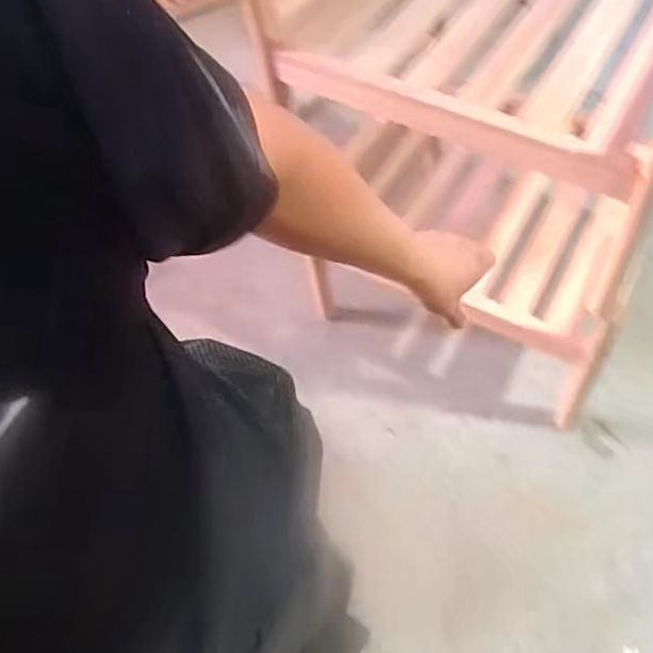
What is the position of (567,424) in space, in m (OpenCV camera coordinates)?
(0.540, 0.215, 1.416)

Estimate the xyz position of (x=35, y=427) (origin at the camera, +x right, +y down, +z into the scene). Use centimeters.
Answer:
(-16.4, 5.4, 39.8)

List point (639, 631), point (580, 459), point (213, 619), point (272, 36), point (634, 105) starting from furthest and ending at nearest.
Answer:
point (580, 459)
point (639, 631)
point (272, 36)
point (634, 105)
point (213, 619)

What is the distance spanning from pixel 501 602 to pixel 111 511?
1116mm

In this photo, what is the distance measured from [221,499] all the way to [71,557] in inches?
3.39

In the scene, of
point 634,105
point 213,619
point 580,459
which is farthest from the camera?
point 580,459

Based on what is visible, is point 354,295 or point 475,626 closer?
point 475,626

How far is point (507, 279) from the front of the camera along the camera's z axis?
1270 millimetres

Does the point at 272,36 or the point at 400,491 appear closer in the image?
the point at 272,36

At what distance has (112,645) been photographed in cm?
39.0

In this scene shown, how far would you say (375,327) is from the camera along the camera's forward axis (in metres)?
1.614

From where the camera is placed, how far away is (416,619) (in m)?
1.332

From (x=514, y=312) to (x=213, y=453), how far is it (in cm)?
93.8

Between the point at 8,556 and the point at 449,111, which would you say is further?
the point at 449,111

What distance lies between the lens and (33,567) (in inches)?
15.67

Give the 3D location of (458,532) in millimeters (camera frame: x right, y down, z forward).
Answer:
(284, 425, 1390)

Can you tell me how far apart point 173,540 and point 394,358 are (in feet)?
4.019

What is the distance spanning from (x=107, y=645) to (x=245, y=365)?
0.205 m

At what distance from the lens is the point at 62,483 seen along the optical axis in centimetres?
40.4

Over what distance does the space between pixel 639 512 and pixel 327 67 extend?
1058mm

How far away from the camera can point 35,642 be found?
1.279 ft

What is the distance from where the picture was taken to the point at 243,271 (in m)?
1.618

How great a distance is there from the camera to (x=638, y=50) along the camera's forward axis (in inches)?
37.81
